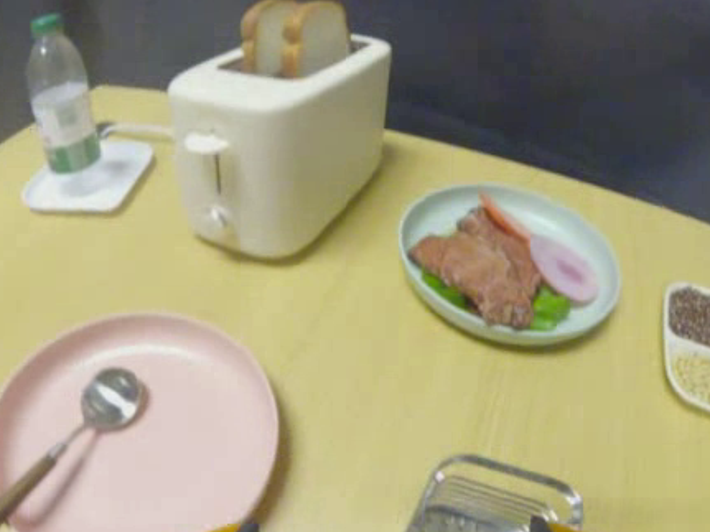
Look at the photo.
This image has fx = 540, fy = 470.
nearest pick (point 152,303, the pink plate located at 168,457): The pink plate located at 168,457
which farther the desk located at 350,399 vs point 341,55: Point 341,55
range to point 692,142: 60 cm
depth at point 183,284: 45 cm
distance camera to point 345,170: 50 cm
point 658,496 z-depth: 31 cm
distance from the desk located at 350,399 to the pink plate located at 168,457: 14 cm
